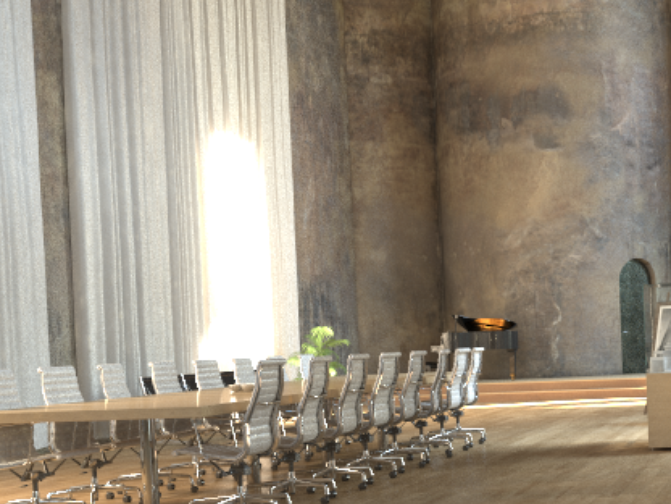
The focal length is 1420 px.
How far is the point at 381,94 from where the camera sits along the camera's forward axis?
96.6 feet

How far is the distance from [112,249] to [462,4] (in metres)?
12.7

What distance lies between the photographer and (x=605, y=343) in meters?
27.4

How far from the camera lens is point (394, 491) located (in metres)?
10.3

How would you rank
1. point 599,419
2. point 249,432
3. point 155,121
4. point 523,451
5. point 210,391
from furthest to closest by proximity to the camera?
point 155,121
point 599,419
point 523,451
point 210,391
point 249,432

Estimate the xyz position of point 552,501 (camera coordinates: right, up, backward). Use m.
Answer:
(1.42, -1.64, -9.17)

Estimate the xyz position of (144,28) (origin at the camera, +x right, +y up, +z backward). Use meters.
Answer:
(-2.52, 2.96, -19.98)

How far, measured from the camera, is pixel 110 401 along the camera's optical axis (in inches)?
406

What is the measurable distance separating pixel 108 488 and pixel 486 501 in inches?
109

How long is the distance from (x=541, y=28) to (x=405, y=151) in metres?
3.83

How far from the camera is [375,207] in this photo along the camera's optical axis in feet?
95.8

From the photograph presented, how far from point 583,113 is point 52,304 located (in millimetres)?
13541

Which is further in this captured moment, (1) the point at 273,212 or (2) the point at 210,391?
(1) the point at 273,212

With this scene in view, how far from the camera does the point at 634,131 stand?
1098 inches

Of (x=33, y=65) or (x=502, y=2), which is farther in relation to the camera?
(x=502, y=2)

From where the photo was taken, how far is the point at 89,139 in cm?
1822

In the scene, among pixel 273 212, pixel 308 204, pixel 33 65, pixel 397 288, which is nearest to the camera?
pixel 33 65

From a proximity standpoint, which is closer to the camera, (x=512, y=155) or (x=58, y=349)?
(x=58, y=349)

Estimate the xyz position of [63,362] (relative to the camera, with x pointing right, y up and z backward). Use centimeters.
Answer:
(-323, -135, -1750)

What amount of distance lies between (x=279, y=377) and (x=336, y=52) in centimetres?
2006

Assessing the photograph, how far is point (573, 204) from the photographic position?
27550 mm

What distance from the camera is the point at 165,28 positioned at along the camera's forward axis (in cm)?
2055

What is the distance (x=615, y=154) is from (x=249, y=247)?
27.8ft
